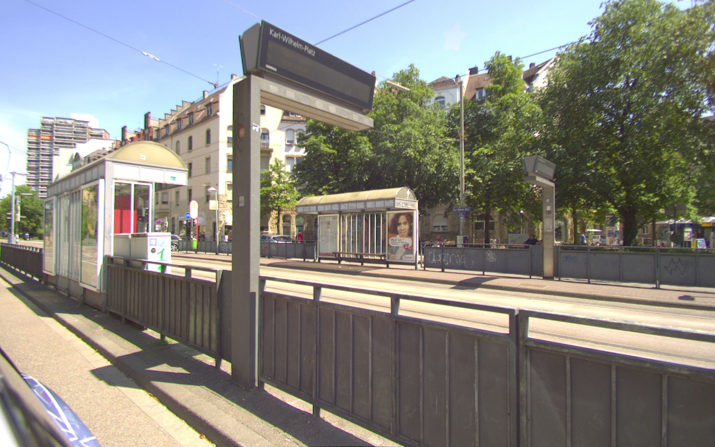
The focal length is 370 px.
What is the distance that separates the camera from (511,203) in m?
26.6

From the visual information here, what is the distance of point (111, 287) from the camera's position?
234 inches

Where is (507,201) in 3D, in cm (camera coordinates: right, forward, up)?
(1023, 2443, 131)

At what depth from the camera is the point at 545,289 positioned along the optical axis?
8.81 m

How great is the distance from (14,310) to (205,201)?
41010 millimetres

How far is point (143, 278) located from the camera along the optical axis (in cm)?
494

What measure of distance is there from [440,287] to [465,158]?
1647 cm

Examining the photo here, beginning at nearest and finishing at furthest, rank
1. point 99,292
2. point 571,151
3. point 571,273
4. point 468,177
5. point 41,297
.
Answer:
point 99,292
point 41,297
point 571,273
point 571,151
point 468,177

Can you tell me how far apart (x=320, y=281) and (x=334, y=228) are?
4.61m

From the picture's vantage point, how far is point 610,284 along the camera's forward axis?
944 cm

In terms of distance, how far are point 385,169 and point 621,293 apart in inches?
807

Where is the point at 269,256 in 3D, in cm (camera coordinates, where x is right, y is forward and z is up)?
(-432, 1939, -172)

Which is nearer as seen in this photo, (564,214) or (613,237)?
(564,214)

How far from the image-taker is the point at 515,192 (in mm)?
24086

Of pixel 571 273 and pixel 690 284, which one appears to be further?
pixel 571 273

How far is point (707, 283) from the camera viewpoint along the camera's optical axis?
829 cm

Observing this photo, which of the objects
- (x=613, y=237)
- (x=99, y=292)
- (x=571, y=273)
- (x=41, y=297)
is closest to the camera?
(x=99, y=292)

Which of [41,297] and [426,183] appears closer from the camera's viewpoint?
[41,297]

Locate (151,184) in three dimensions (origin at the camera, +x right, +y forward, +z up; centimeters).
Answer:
(-448, 829, 82)

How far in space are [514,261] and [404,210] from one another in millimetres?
4226

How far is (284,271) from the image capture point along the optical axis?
48.5 ft

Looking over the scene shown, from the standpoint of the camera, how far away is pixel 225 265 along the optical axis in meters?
18.0

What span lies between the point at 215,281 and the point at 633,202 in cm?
1830
